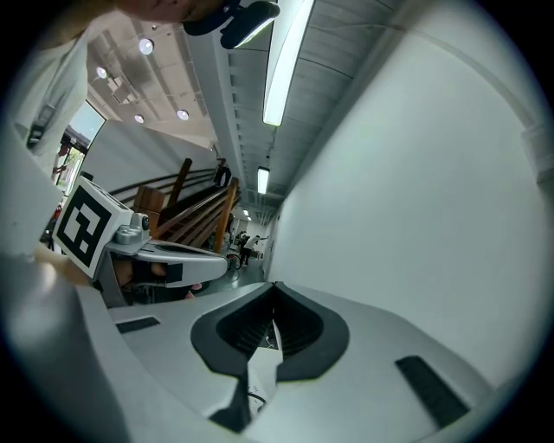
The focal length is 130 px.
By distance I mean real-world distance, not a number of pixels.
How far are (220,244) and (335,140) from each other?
255.5 centimetres

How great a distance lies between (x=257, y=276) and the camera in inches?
140.82

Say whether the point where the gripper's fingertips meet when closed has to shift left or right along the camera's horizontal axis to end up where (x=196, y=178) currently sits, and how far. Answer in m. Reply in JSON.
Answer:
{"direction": "left", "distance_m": 2.294}

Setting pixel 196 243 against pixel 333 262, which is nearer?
pixel 333 262

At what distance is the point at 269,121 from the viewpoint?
106.5 centimetres

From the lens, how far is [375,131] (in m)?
0.474

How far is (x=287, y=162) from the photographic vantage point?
219.1 centimetres

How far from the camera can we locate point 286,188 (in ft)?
10.675

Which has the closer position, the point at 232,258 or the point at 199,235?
the point at 199,235

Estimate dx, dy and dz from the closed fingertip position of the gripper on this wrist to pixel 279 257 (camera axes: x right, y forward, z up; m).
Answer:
(0.036, 2.039, -0.580)

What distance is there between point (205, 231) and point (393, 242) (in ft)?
7.523

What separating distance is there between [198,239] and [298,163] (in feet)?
6.733

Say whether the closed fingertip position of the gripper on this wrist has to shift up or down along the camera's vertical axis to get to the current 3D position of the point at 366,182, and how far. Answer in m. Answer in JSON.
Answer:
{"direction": "up", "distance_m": 0.227}

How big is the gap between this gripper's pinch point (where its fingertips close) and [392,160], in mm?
590

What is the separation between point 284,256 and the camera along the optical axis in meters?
1.829

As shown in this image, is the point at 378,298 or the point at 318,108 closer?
the point at 378,298

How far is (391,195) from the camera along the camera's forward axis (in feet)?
1.225

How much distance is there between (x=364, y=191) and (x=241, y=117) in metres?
1.719

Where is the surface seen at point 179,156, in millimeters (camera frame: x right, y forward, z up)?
(-2207, 2375, 1438)

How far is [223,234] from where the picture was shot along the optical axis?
2643 millimetres

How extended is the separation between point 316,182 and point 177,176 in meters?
3.073

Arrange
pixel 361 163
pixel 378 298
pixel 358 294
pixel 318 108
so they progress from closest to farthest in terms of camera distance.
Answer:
pixel 378 298, pixel 358 294, pixel 361 163, pixel 318 108

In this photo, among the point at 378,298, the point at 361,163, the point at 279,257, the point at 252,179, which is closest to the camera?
the point at 378,298

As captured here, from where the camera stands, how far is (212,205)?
1.893 meters

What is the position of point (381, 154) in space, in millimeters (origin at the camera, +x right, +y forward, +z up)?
(443, 437, 280)

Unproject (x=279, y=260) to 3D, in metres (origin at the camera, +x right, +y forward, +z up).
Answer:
(0.028, 2.093, -0.662)

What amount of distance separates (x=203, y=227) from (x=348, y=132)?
2.262 meters
